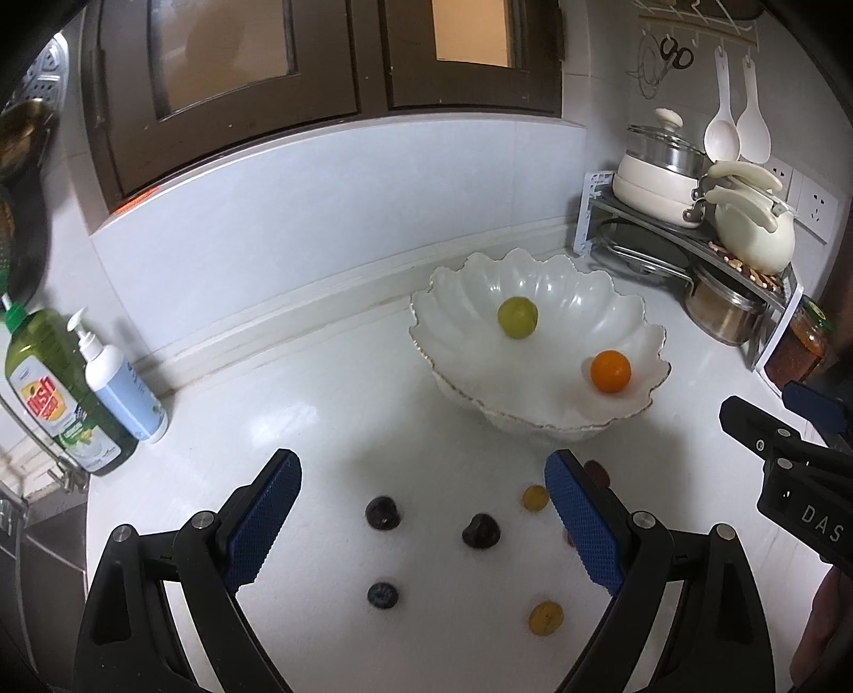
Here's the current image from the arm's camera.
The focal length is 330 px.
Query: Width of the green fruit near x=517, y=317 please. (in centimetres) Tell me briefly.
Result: Close to 4.9 cm.
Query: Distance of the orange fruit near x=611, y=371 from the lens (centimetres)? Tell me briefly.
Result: Maybe 29.3 cm.
